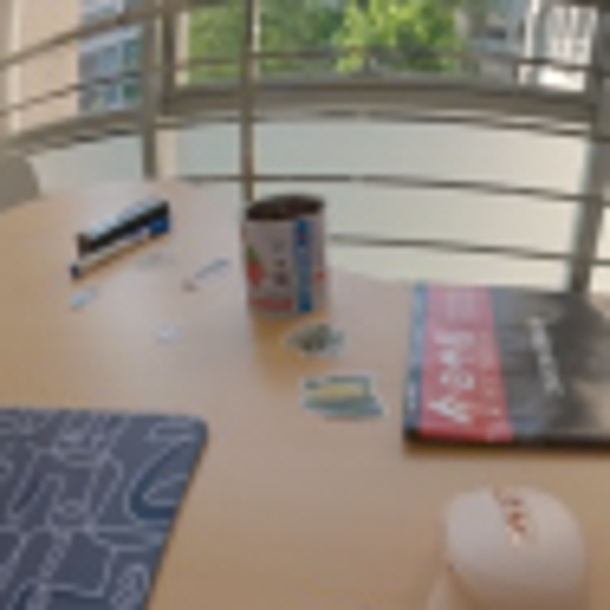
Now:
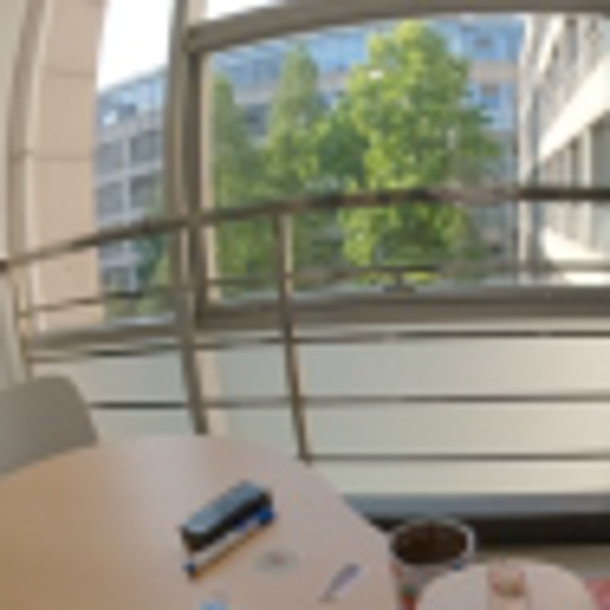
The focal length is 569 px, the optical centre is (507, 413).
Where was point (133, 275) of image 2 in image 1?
[105, 65]
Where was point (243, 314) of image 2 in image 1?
[207, 96]
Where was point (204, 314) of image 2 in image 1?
[170, 99]
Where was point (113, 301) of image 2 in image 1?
[83, 92]
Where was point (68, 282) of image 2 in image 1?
[44, 79]
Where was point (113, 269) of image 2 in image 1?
[87, 61]
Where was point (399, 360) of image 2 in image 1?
[355, 140]
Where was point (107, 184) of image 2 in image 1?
out of view
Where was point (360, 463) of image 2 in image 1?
hidden
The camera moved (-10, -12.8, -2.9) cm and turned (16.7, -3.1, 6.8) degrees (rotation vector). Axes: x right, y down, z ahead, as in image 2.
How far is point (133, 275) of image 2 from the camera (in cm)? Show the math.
In image 1: (105, 65)
Lens distortion: too large to triangulate
Depth: about 169.9 cm
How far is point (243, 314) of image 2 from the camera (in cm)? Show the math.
In image 1: (207, 96)
Lens distortion: too large to triangulate
Depth: about 178.4 cm
